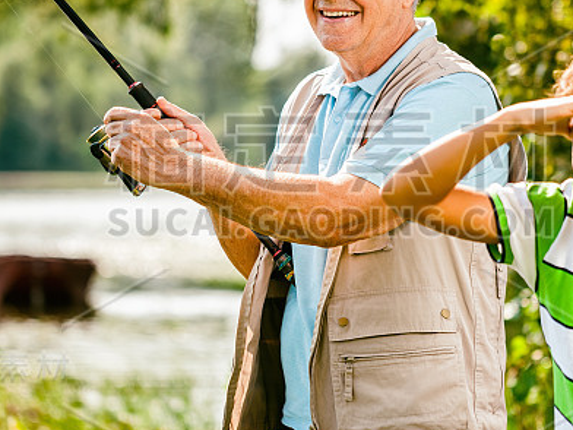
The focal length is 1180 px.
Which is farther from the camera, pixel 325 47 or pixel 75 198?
pixel 75 198

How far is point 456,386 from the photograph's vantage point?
2.12 m

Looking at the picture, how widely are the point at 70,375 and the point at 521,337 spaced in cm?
473

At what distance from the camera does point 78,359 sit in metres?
9.72

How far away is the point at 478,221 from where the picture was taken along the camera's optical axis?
6.21 ft

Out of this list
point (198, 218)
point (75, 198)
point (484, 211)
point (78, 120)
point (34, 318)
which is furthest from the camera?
point (78, 120)

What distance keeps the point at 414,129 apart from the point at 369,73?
279 millimetres

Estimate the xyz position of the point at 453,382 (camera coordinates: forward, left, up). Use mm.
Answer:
(2119, -300, -299)

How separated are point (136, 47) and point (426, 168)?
43.8 ft

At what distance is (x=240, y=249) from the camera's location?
258 centimetres

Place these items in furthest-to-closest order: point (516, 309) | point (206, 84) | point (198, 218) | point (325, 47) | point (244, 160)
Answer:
point (206, 84)
point (198, 218)
point (244, 160)
point (516, 309)
point (325, 47)

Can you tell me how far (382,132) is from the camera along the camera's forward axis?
211 cm

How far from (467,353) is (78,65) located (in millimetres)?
20493

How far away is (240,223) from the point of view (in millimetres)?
2156

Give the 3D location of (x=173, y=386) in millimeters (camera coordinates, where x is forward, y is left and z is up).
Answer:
(6616, 627, -951)

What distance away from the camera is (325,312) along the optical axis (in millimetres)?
2184

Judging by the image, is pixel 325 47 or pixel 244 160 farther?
pixel 244 160

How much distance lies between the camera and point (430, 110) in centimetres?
208

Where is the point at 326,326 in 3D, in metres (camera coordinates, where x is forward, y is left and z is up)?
(2.18, -0.07, -0.21)

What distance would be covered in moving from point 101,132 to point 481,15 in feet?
7.24

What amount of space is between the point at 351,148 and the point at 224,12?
10.6 m

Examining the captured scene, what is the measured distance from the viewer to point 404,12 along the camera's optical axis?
2.29 meters
